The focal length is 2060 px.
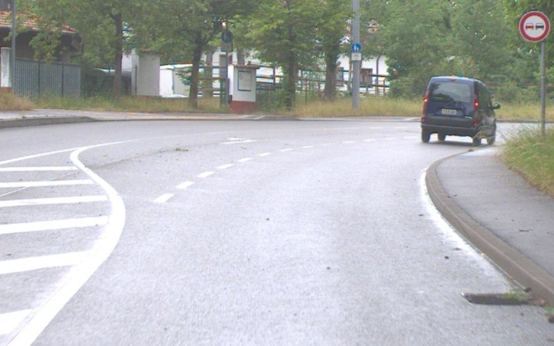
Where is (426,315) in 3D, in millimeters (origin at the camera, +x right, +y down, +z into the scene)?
(946, 899, 13118)

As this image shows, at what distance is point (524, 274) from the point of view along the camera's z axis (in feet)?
51.6

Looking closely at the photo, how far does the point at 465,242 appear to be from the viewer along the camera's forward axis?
19.1 meters

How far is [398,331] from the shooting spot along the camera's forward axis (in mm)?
12250

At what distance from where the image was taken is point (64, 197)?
22.8 m

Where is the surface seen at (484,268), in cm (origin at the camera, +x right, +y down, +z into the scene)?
(166, 76, 1652)

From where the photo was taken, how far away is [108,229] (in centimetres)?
1880

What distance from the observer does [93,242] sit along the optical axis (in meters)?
17.5

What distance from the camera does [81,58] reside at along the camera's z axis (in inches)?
2851

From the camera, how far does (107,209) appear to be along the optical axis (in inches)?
841

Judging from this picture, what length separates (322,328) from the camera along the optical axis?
12249 millimetres
